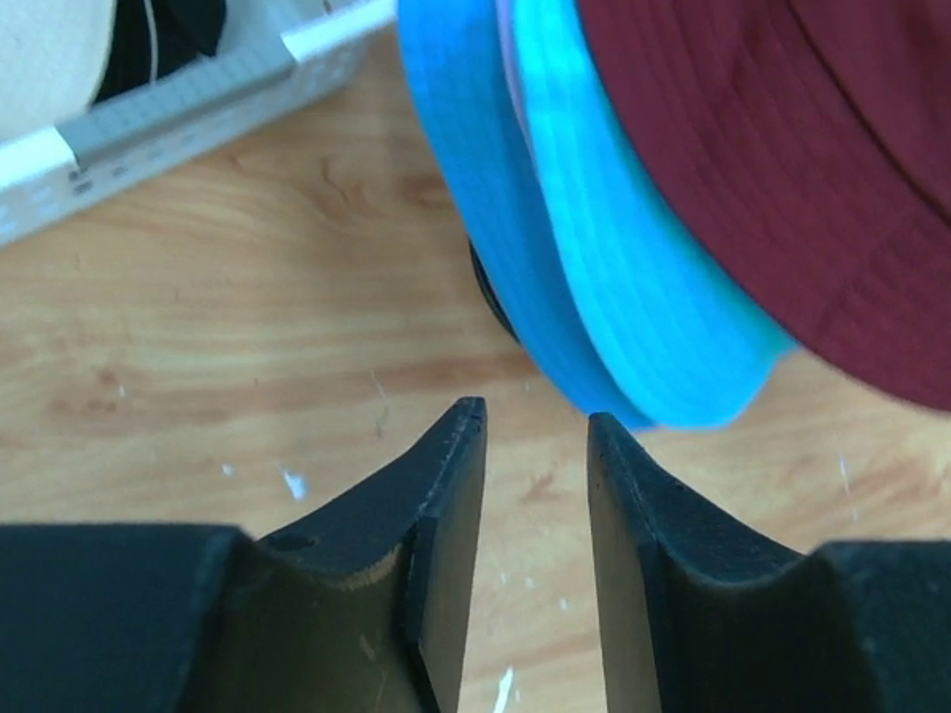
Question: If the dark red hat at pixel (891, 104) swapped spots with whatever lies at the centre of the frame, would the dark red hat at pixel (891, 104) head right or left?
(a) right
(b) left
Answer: (b) left

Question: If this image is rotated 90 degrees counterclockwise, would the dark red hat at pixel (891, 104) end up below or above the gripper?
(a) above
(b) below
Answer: (a) above

